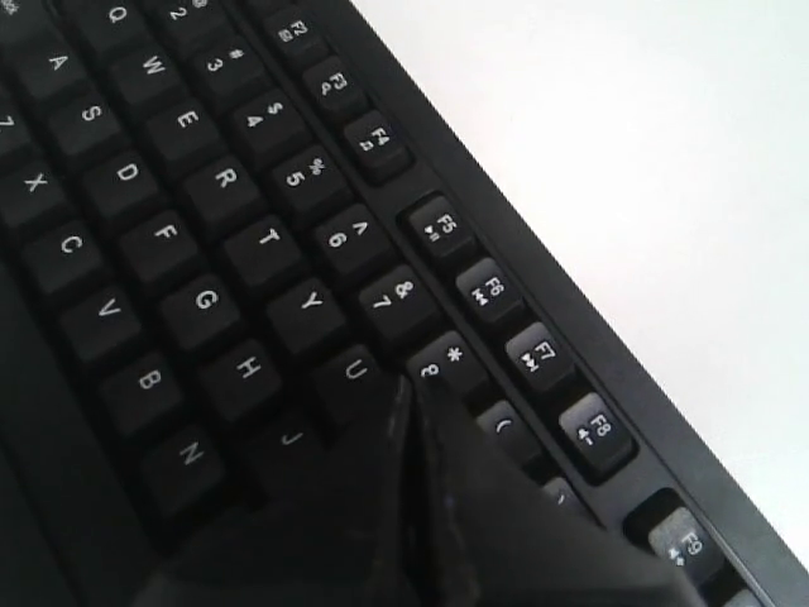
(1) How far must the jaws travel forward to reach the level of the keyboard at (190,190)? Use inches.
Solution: 1.9 inches
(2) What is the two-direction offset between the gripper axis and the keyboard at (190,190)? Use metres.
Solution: 0.053 metres left / 0.040 metres up
